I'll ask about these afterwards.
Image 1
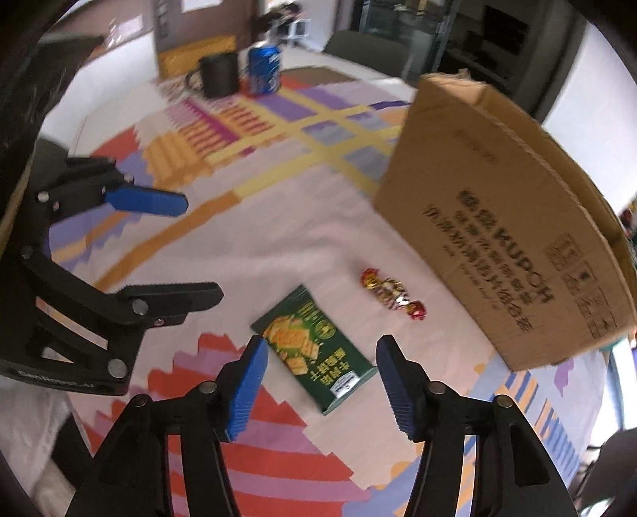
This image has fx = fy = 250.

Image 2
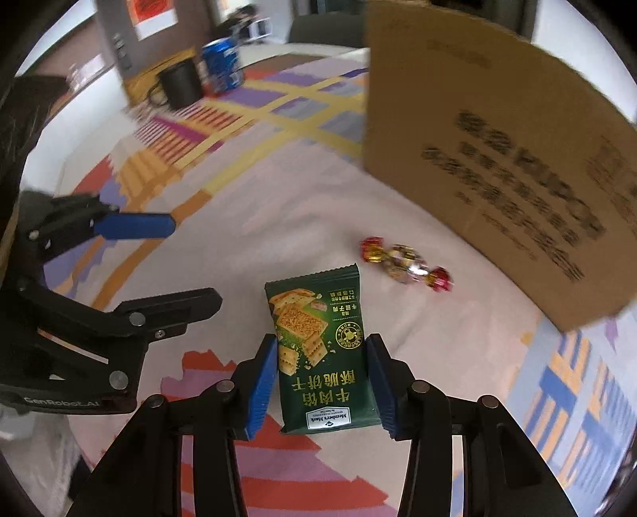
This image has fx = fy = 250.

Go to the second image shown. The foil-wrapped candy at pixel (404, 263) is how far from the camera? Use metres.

approx. 0.140 m

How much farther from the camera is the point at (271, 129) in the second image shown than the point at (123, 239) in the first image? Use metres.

0.045 m

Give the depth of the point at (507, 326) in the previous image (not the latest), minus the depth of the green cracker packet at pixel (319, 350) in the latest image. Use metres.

0.054 m

